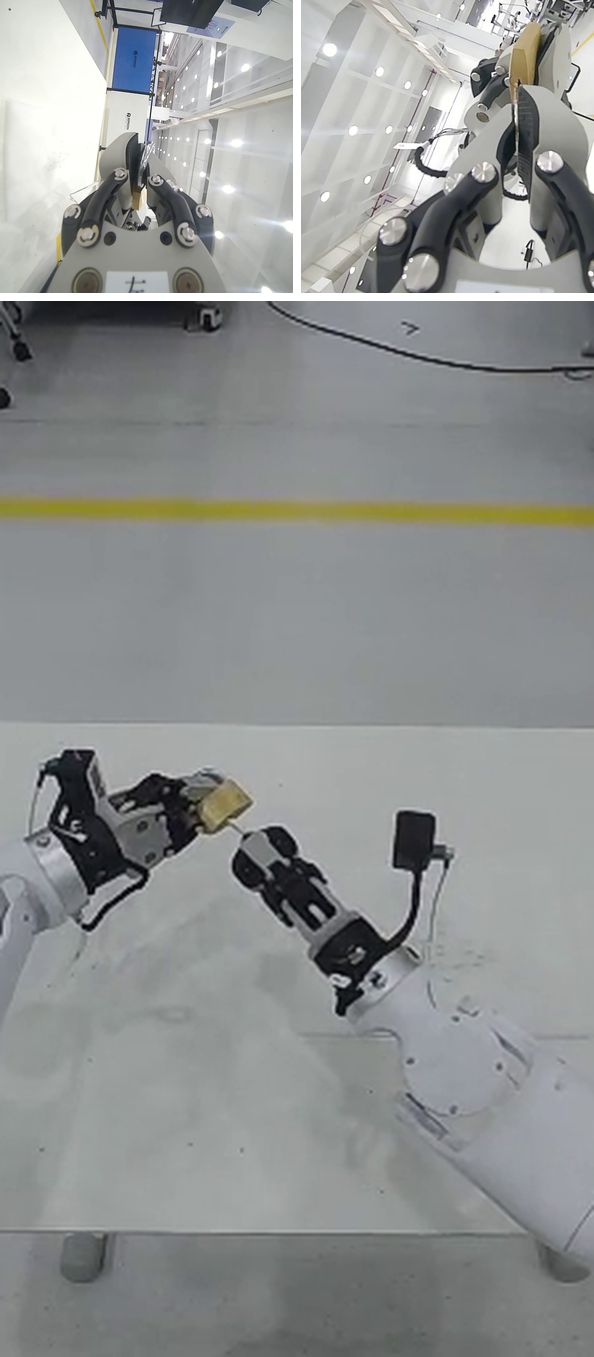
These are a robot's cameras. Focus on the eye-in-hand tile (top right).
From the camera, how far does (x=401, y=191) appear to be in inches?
338.46

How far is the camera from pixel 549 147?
3.78 inches

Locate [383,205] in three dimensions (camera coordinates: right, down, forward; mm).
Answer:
(-1810, 1703, 8287)

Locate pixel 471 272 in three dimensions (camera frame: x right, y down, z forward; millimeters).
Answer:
(7, 35, 76)

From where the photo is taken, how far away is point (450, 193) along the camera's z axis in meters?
0.094

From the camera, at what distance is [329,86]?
5043mm

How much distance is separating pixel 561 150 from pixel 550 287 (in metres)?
0.048

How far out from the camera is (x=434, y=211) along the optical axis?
0.090 m

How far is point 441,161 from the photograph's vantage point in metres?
8.288

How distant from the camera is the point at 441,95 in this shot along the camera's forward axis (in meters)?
7.763

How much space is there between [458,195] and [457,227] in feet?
0.035

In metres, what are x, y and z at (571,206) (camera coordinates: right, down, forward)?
(0.041, 0.020, 0.080)

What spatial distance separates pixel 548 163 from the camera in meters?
0.091

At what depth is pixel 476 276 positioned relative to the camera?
0.245 feet
